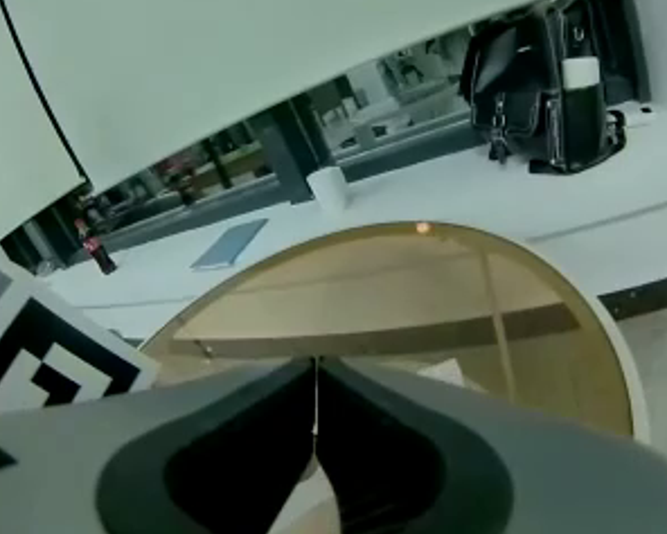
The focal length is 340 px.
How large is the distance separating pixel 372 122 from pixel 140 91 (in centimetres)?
74.1

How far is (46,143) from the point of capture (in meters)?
1.08

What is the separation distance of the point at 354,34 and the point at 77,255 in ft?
6.43

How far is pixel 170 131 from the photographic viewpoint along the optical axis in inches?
34.68

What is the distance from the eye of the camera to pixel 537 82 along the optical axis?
488 millimetres

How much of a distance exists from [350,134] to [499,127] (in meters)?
0.60

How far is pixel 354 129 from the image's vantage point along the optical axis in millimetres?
1074

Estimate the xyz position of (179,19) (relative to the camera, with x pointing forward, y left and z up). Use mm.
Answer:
(665, 394, 612)

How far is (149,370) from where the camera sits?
0.426 ft

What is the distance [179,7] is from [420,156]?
0.74 meters

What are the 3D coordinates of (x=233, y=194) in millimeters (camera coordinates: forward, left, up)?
(1266, 391, 273)

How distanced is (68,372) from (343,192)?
73.9 centimetres

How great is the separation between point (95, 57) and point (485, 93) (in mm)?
1117

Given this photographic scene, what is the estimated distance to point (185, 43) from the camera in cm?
70.4

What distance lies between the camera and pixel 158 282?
1018mm

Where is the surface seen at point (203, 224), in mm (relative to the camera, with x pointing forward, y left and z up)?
(1206, 480, 149)

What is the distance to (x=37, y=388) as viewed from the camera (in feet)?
0.33

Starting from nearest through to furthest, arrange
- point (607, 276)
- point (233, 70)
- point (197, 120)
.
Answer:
point (607, 276) < point (233, 70) < point (197, 120)

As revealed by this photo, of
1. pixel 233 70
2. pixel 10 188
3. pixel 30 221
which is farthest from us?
pixel 30 221

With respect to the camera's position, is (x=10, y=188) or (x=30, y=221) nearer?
(x=10, y=188)

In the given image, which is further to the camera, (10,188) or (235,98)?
(10,188)

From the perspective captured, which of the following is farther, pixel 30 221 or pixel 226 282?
pixel 30 221

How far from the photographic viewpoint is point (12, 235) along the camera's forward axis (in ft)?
6.68
